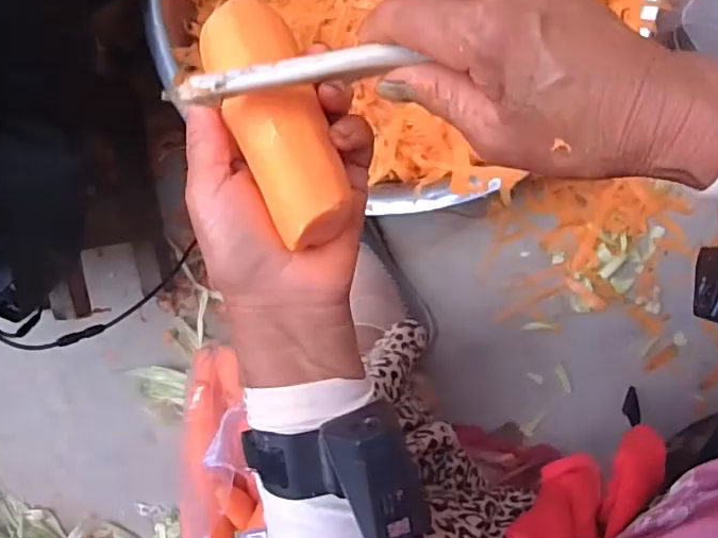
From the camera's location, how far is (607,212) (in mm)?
674

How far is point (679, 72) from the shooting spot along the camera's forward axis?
207 mm

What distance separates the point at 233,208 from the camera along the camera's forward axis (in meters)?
0.29

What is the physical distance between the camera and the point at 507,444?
741 millimetres

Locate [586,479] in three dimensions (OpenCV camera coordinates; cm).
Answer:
(17.9, 17.3, 48.2)

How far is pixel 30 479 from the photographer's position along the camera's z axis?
1066mm

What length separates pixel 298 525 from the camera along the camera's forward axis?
1.012 feet

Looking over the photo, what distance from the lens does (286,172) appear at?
10.89 inches

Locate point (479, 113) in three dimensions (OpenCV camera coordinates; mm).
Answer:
(45, -57, 234)

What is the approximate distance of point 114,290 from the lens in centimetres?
90.8

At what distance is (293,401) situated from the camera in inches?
12.02

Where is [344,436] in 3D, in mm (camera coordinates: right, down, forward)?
(-6, 72, 272)
